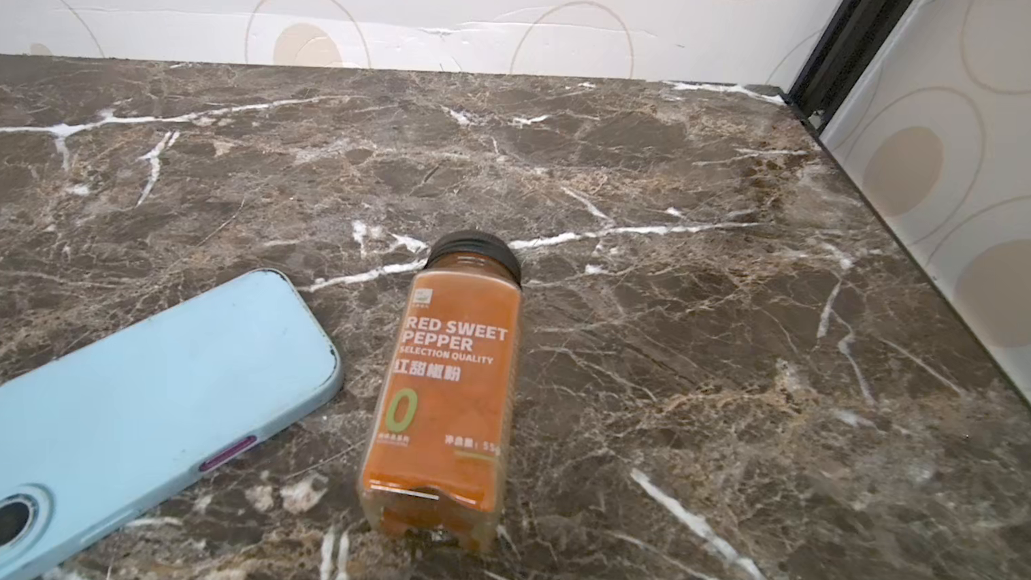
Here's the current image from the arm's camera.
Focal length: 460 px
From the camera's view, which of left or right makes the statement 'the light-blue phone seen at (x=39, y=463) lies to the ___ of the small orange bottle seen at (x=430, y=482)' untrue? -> right
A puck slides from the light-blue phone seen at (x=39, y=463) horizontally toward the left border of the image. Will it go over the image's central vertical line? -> no
